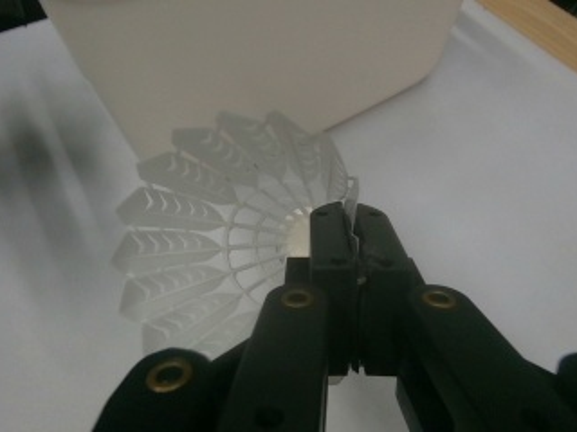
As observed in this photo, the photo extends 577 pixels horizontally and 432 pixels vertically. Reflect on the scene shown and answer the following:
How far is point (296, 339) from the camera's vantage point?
63mm

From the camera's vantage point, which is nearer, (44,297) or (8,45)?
(44,297)

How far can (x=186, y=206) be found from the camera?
6.44 inches

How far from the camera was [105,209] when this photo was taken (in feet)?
0.879

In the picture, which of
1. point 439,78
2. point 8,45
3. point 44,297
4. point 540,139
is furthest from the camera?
point 8,45

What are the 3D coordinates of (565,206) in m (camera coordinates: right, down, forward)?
(0.191, -0.007, 0.261)

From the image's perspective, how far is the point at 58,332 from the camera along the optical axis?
0.755ft

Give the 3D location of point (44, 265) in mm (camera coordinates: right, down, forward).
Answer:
(-152, 31, 250)

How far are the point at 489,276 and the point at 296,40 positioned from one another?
7.09 inches

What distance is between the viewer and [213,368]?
0.200ft

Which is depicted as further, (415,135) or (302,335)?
(415,135)

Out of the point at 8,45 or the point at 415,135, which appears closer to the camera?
the point at 415,135

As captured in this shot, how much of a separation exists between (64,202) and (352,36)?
8.49 inches

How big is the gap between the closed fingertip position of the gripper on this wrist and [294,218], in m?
0.056

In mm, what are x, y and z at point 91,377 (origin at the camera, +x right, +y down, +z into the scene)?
(-107, 88, 217)

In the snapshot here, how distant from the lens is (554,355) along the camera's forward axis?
0.707 ft

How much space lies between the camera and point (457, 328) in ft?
0.206

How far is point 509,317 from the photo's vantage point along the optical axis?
226 millimetres

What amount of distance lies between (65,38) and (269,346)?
15.7 cm

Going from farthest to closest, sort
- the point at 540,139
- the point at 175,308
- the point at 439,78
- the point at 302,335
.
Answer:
the point at 439,78, the point at 540,139, the point at 175,308, the point at 302,335

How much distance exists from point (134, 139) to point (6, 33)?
0.255 metres

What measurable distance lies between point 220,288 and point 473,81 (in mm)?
279

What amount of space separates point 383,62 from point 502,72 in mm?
141

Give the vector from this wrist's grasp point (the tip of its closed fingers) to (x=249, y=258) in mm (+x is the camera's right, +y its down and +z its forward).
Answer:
(-30, 11, 52)

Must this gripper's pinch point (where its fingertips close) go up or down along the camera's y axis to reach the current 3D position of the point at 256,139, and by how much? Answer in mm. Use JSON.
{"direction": "up", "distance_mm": 39}

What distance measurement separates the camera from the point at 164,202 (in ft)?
0.529

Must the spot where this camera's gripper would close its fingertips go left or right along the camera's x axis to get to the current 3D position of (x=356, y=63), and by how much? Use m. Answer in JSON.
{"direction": "right", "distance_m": 0.028}
